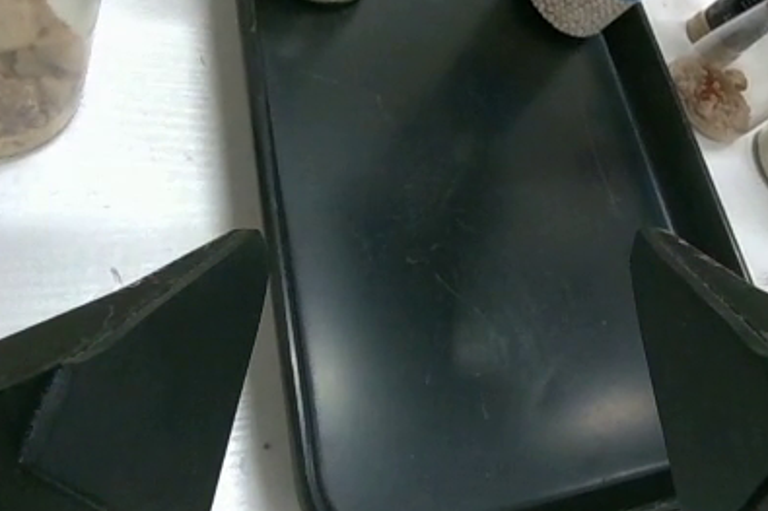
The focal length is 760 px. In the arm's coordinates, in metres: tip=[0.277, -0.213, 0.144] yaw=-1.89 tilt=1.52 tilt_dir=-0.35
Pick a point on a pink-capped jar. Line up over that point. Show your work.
Pink-capped jar: pixel (753, 63)
Spot straight below the gripper: (239, 422)
Gap right in the picture ≈ 0.230 m
Gap up in the picture ≈ 0.219 m
Picture right, in the arm's axes = (cos(yaw), sin(yaw)) = (cos(-1.89), sin(-1.89)) = (-0.314, -0.949)
Picture up, in the arm's axes = (-sin(yaw), cos(yaw)) = (0.949, -0.314)
Move = gap right × picture right + gap up × picture up = 0.230 × (-0.314, -0.949) + 0.219 × (0.949, -0.314) = (0.136, -0.287) m
New position = tip + move = (0.277, -0.213) + (0.136, -0.287) = (0.413, -0.500) m
Distance to move = √(0.136² + (-0.287)²) = 0.318 m
Lined up already (within 0.02 m)? 0.318 ≥ 0.02, so no
